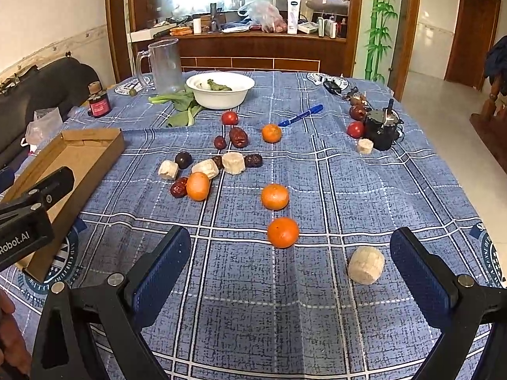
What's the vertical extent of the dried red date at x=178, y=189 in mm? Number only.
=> 15
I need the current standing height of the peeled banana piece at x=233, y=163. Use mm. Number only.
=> 19
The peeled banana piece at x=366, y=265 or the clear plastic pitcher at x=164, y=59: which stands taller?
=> clear plastic pitcher
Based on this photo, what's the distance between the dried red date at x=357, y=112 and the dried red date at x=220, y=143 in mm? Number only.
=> 281
